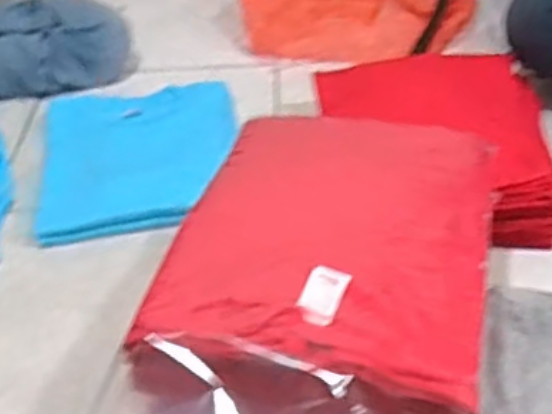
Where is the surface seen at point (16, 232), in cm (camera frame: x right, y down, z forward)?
(-33.8, 3.6, 108.3)

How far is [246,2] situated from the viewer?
144.9 centimetres

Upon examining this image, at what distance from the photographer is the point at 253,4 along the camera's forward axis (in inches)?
56.92

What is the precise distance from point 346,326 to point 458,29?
0.96m

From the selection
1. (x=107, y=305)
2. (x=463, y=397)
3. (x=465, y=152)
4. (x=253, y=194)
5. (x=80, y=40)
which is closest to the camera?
(x=463, y=397)

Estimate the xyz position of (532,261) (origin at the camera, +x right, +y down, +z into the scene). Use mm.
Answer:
(317, 67, 976)

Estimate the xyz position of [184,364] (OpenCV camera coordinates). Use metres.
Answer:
(-0.069, 0.119, 0.607)

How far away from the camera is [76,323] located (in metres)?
0.96

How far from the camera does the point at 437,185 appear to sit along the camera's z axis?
31.66 inches

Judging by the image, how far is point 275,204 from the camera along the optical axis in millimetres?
751

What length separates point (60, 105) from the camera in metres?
1.30

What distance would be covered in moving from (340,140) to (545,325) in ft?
0.94

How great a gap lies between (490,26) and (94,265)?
0.83 metres

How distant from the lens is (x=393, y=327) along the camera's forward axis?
0.61 m

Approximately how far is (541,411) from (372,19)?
880mm

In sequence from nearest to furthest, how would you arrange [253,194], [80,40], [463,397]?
[463,397] → [253,194] → [80,40]

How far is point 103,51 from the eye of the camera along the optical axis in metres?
1.35

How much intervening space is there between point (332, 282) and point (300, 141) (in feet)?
0.79

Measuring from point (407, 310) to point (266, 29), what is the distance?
0.91 meters

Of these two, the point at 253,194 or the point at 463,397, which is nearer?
the point at 463,397

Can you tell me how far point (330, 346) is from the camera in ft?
1.95

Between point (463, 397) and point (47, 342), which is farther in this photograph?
point (47, 342)
